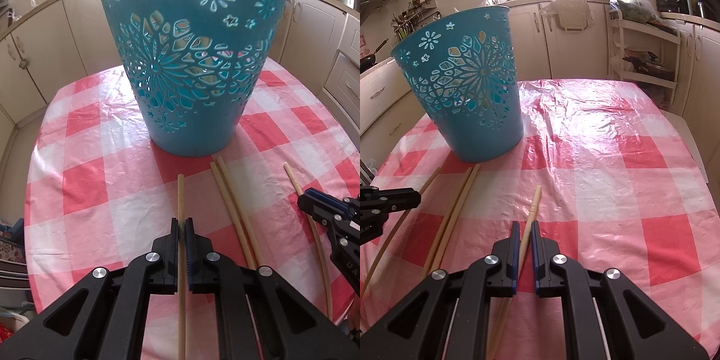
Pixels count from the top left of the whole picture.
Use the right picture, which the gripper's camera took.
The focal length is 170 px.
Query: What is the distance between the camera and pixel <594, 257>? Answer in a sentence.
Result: Pixel <594, 257> appears at a camera distance of 4.2 inches.
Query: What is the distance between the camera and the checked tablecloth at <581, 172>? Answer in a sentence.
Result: The checked tablecloth at <581, 172> appears at a camera distance of 6.3 inches.
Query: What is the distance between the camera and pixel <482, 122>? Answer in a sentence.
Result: Pixel <482, 122> appears at a camera distance of 5.9 inches.
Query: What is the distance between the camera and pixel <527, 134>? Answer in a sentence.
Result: Pixel <527, 134> appears at a camera distance of 8.3 inches.
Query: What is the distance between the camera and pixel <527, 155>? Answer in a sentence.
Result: Pixel <527, 155> appears at a camera distance of 7.3 inches.
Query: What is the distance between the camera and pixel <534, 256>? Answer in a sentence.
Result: Pixel <534, 256> appears at a camera distance of 3.4 inches.
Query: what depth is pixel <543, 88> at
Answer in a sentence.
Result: The range from the camera to pixel <543, 88> is 12.2 inches.
